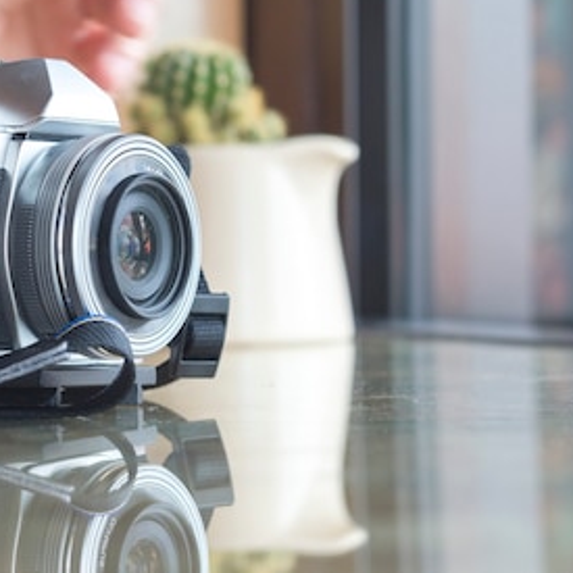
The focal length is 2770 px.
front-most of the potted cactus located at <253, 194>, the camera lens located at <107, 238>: The camera lens
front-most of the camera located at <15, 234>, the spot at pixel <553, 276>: The camera located at <15, 234>
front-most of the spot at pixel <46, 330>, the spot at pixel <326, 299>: The spot at pixel <46, 330>
